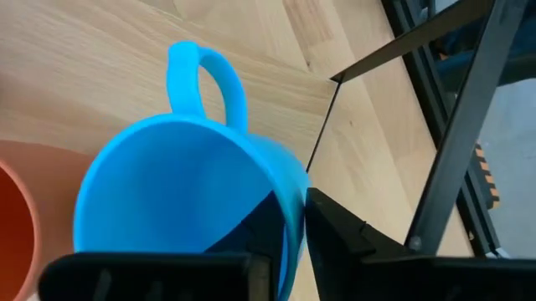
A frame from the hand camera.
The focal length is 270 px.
Input: Compute the distance between the fingertips and the handle. Use inches.
Output: 2.7
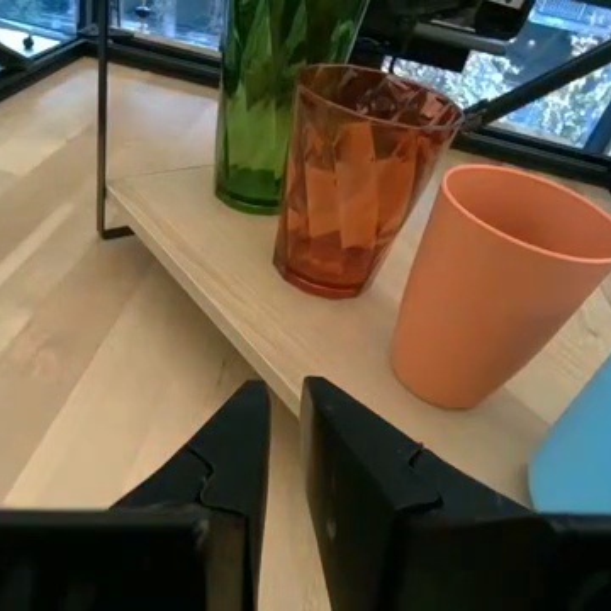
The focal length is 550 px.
Input: Compute the distance between the fingertips and the green tumbler. Use inches.
Output: 10.3
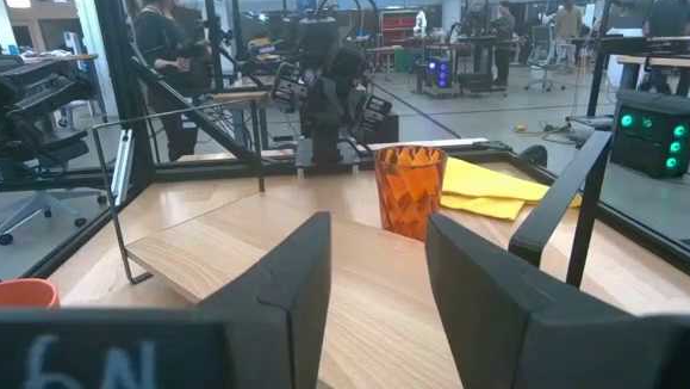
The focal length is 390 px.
Input: Compute the distance between the fingertips and the orange cup @ (x=23, y=292). Use inches.
Output: 11.3
